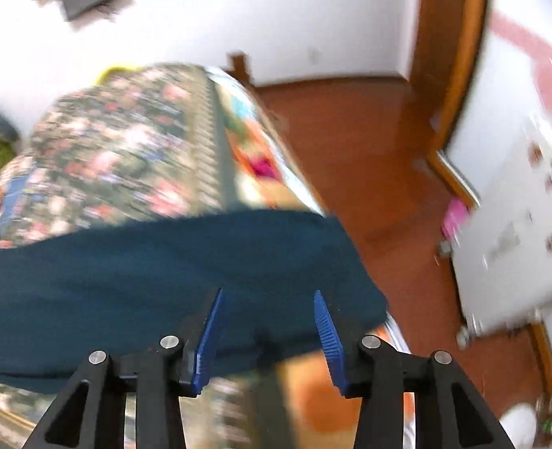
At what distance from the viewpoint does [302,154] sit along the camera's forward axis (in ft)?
3.705

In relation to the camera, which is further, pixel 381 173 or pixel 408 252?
pixel 381 173

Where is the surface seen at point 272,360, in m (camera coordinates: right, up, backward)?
(-0.002, -0.108, -0.177)

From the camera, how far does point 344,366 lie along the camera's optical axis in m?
0.067

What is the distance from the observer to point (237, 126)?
0.362 metres

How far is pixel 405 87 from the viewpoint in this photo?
163.0 cm

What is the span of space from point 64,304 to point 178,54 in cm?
152.3

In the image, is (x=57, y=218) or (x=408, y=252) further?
(x=408, y=252)

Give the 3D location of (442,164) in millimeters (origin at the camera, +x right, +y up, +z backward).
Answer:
(786, 291, -958)

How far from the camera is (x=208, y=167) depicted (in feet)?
1.054

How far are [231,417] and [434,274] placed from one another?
2.796ft

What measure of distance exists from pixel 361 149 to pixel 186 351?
1.232 m

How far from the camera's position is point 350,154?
1.116 metres

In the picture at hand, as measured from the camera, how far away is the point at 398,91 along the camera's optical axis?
5.177 ft

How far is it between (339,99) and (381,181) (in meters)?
0.777

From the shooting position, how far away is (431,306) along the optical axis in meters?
0.678

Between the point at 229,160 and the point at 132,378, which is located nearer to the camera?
the point at 132,378
